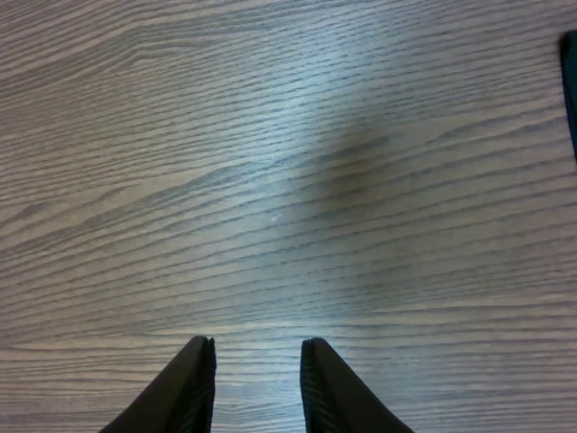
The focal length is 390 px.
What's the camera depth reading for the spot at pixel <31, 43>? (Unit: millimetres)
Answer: About 259 mm.
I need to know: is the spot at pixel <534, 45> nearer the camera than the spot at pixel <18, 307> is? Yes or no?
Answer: Yes.
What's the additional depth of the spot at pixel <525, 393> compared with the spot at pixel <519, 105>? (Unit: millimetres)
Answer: About 48 mm.
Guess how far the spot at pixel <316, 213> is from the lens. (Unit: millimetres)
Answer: About 270 mm.
